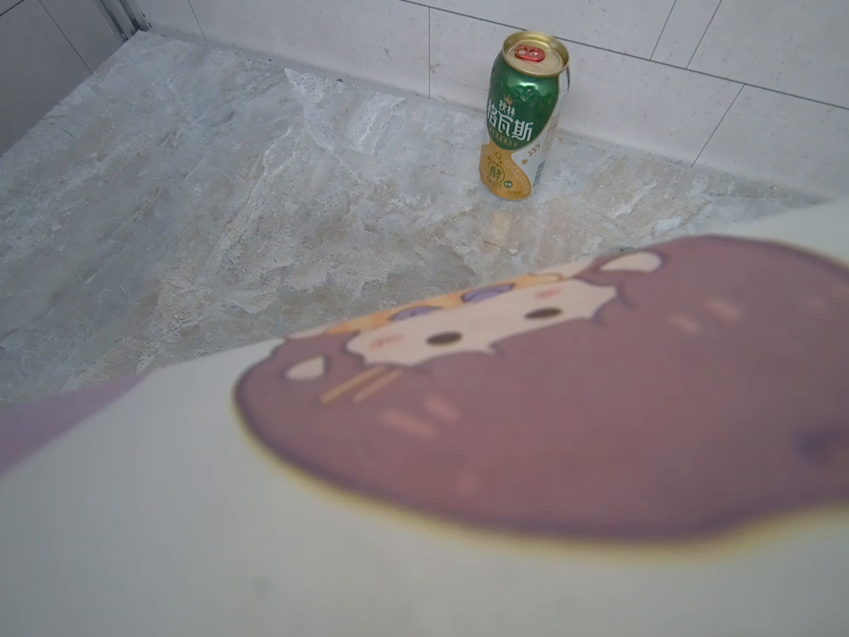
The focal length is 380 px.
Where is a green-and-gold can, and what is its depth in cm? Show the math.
Location: (528, 79)
Endpoints: (487, 104), (555, 125)
Apparent size = √((555 − 487)² + (125 − 104)²) = 71 px
True size ≈ 6.0 cm
Depth = focal length × true size ÷ apparent size = 380 × 6.0 ÷ 71 = 32.1 cm
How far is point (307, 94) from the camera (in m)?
0.440
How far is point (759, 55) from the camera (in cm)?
36.1
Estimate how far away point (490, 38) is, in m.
0.410
